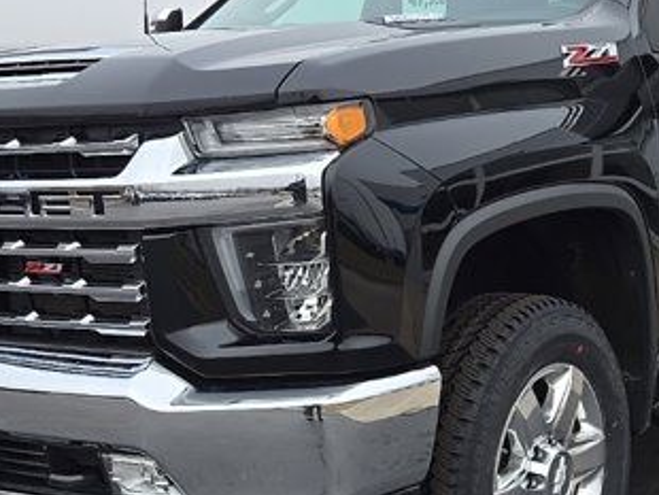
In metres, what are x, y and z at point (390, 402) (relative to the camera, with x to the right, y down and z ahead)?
(0.12, 0.31, 2.35)

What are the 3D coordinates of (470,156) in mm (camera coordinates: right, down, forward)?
(307, -198, 2573)

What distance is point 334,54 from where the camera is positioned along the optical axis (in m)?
2.46

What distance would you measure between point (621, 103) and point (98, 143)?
1.39m

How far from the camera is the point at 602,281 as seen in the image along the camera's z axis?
10.5ft

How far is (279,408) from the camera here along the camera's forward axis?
2.28m

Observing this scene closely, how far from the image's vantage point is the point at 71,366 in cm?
248

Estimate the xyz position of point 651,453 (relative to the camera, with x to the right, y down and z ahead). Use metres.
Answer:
(1.24, 0.80, 4.50)

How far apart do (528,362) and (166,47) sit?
1.08m

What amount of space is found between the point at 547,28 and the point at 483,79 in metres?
0.38

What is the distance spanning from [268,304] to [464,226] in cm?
47

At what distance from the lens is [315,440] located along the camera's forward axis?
2.28 m

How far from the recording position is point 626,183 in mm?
3020

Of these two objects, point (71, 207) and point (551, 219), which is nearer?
point (71, 207)

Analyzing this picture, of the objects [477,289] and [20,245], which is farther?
[477,289]

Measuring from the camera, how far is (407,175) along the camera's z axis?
2.42m

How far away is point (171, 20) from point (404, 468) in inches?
102

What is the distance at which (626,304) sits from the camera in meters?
3.17

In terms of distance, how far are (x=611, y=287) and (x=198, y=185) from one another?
4.41 feet

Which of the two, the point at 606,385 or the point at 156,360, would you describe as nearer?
the point at 156,360

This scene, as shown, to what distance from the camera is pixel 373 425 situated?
233 cm
